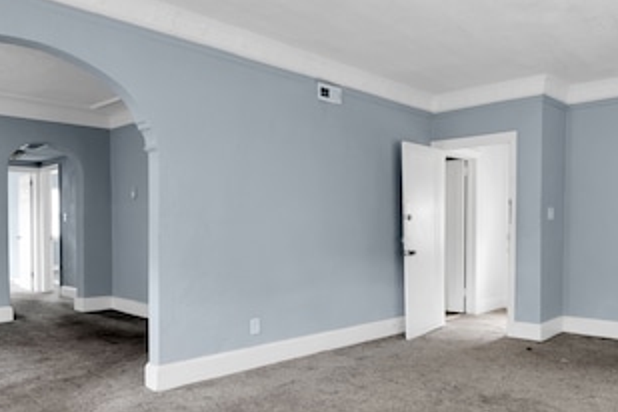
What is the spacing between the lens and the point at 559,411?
10.4ft

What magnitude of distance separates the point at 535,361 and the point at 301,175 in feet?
8.46

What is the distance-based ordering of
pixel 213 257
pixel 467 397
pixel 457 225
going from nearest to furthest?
pixel 467 397 < pixel 213 257 < pixel 457 225

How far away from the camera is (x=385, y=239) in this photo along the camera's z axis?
220 inches

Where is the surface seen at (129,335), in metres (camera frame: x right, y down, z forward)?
(-1.88, 1.39, 5.88)

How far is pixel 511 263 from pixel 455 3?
286cm

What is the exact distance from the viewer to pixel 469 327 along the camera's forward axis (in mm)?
5992

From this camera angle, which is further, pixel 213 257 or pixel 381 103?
pixel 381 103

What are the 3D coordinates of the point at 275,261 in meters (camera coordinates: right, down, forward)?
(-0.26, 0.47, 4.54)

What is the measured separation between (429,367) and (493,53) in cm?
270

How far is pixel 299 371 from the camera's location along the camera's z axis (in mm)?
4212

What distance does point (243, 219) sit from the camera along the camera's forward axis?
4.32 metres

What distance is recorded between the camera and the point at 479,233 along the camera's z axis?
23.0 ft

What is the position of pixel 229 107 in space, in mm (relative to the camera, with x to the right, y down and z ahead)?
(-579, -732, 4278)

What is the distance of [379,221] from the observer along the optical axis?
5517 mm

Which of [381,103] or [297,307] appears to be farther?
[381,103]

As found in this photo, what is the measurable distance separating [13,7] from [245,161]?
67.9 inches

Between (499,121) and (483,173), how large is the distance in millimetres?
1723

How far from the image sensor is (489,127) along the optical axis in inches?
222

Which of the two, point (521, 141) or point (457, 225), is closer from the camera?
point (521, 141)

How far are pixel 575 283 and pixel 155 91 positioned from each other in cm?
448

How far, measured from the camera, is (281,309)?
4.56 m

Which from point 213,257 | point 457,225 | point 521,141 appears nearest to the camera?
point 213,257
